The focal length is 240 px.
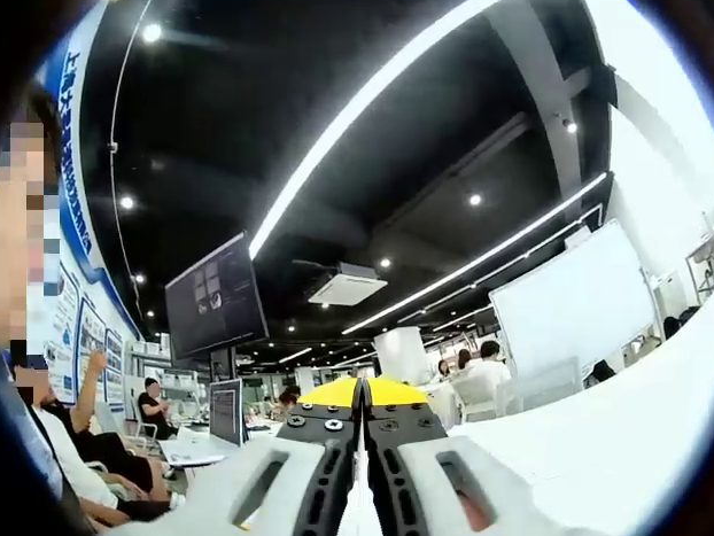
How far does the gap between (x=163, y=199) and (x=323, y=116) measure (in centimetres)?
199.9

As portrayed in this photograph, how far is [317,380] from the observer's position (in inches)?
202.55

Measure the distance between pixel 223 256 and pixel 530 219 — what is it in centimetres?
448.7

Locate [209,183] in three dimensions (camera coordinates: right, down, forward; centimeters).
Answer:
(-156.2, -90.2, 210.2)

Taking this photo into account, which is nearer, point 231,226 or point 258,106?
point 258,106

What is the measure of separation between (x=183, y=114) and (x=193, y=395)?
468.9 cm

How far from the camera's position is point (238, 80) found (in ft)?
4.50

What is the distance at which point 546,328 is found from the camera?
0.88 metres

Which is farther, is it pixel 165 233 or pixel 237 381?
pixel 165 233

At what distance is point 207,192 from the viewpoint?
218.1 centimetres

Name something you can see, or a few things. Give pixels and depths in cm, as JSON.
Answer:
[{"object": "hanging monitor", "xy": [217, 302], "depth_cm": 74.1}, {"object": "whiteboard", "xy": [561, 308], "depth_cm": 85.3}]

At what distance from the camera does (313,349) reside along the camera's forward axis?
516.4 centimetres

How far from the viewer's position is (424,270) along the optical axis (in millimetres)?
4254

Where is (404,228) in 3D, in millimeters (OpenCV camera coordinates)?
(650, -535, 3239)

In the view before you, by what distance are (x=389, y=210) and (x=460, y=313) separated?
4123 millimetres

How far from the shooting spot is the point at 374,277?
11.808 ft

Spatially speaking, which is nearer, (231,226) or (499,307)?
(499,307)

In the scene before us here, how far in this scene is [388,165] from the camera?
2361 mm
